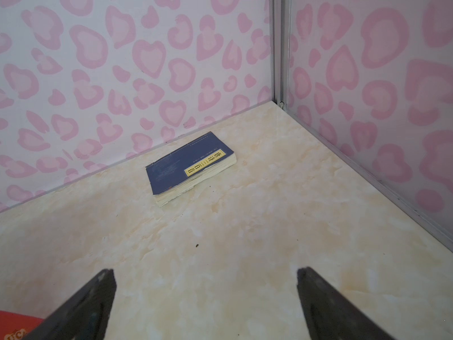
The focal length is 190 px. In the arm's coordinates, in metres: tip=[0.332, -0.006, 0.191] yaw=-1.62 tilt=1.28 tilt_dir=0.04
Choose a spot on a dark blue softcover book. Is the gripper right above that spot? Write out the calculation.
Dark blue softcover book: pixel (205, 151)
Spot straight below the gripper: (248, 335)
Offset right in the image ≈ -0.043 m
Offset up in the image ≈ 0.307 m
Image right, in the arm's axes = (cos(yaw), sin(yaw)) = (cos(-1.62), sin(-1.62)) = (-0.049, -0.999)
Image up, in the arm's axes = (-sin(yaw), cos(yaw)) = (0.999, -0.049)
Move = offset right * image right + offset up * image up = -0.043 * (-0.049, -0.999) + 0.307 * (0.999, -0.049) = (0.309, 0.028) m
Target = tip + move = (0.332, -0.006) + (0.309, 0.028) = (0.641, 0.022) m
Distance to move = sqrt(0.309^2 + 0.028^2) = 0.310 m
Lined up (within 0.02 m)? 0.310 >= 0.02, so no
